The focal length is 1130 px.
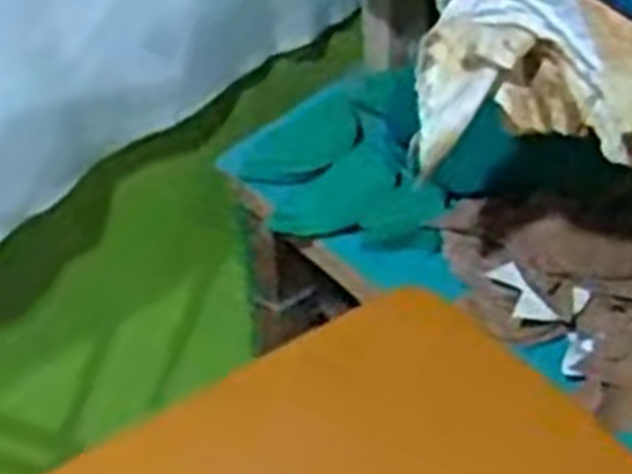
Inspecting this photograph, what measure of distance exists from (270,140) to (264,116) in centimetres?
7.9

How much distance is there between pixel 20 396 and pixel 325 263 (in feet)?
1.212

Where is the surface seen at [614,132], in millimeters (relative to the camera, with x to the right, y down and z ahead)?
(180, -63, 666)

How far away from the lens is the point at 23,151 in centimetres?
97.4

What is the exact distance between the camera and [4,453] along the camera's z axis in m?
1.189

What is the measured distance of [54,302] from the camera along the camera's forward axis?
1.126 meters

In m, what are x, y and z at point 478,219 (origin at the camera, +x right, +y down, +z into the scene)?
(0.137, -0.014, 0.948)

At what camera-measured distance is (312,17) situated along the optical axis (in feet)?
3.621

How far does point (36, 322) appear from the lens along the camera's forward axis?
1.129 m

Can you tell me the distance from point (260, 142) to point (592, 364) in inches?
14.34

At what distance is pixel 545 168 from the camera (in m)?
0.975

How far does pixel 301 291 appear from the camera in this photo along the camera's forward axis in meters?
1.169

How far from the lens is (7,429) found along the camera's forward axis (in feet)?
3.865

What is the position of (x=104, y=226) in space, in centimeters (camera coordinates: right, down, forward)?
(-19.8, -1.0, 110.7)

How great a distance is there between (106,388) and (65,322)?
0.384ft

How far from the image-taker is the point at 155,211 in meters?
1.133

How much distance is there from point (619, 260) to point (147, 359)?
1.780 ft

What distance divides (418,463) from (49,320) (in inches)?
20.29
